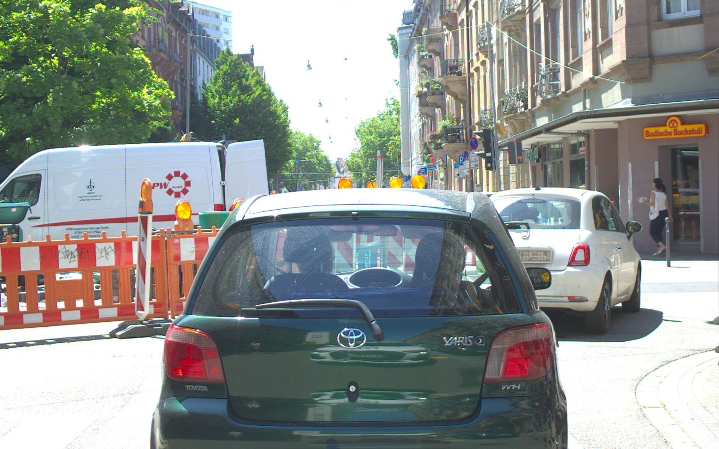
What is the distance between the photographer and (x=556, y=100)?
38.9 m

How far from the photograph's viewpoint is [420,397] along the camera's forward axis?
4.58 m

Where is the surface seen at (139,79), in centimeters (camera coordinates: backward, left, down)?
(-3433, 583, -375)

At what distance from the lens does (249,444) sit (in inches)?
185

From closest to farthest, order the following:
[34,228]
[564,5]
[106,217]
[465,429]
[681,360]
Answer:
[465,429] < [681,360] < [34,228] < [106,217] < [564,5]

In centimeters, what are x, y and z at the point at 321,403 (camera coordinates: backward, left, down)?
(-457, 13, 65)

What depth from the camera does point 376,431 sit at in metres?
4.57

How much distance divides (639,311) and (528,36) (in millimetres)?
33711

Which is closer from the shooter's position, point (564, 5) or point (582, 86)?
point (582, 86)

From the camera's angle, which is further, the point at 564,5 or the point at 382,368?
the point at 564,5

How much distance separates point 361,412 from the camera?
4556mm

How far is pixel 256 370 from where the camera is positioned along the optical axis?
454cm

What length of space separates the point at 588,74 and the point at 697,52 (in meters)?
8.07

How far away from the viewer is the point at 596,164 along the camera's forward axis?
110ft

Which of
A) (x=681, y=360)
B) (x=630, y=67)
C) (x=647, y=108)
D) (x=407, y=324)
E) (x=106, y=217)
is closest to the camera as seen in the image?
(x=407, y=324)

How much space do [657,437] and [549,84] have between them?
35509 mm

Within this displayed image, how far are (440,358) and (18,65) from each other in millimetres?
34919

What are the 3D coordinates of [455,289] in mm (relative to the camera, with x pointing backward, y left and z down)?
(-5702, -437, 306)

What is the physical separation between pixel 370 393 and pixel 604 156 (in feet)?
95.4

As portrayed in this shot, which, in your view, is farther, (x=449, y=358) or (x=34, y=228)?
(x=34, y=228)

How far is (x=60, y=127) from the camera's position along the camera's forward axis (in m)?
33.9

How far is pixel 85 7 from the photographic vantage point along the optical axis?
33.9m

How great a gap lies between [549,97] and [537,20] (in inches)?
150
